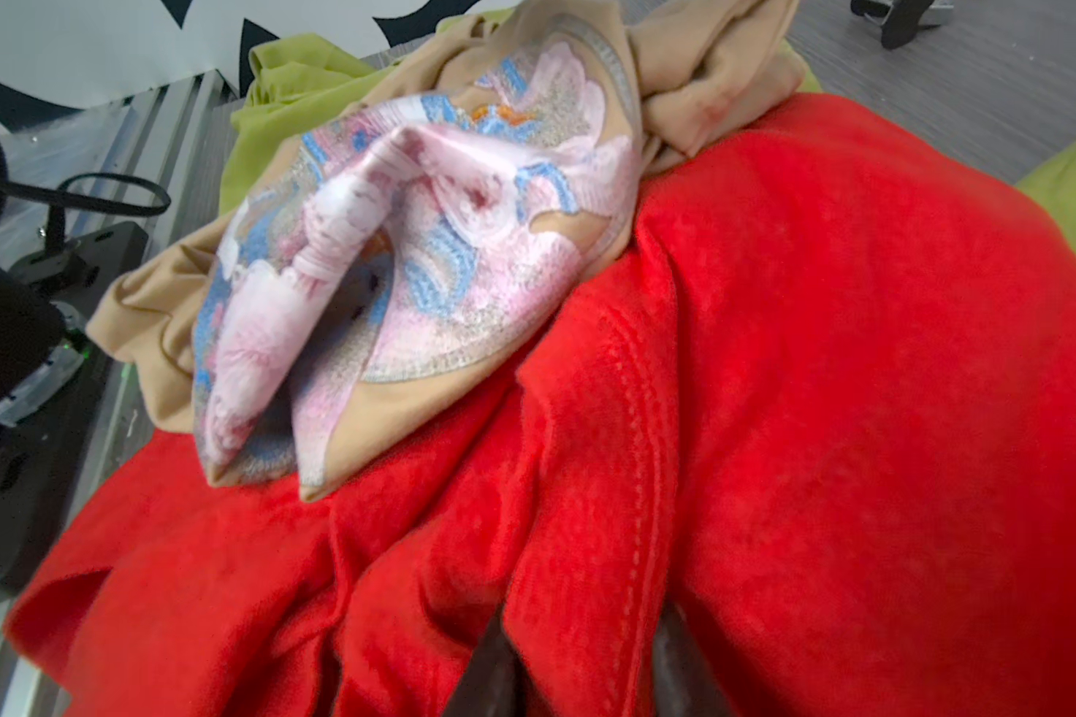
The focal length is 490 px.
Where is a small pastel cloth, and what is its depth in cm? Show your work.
Pixel: (397, 260)
Edge pixels: (193, 406), (629, 74)
Size in the image = sqrt((629 - 193)^2 + (406 - 74)^2) = 548 px
Real size: about 13.0 cm
Distance = focal length * real size / size in the image = 490 * 13.0 / 548 = 11.6 cm
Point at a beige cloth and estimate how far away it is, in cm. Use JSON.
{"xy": [709, 68], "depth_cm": 12.3}
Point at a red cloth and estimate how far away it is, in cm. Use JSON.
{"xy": [836, 424], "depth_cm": 8.9}
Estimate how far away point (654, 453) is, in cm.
7.9
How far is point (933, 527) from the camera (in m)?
0.08
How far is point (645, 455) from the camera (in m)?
0.08
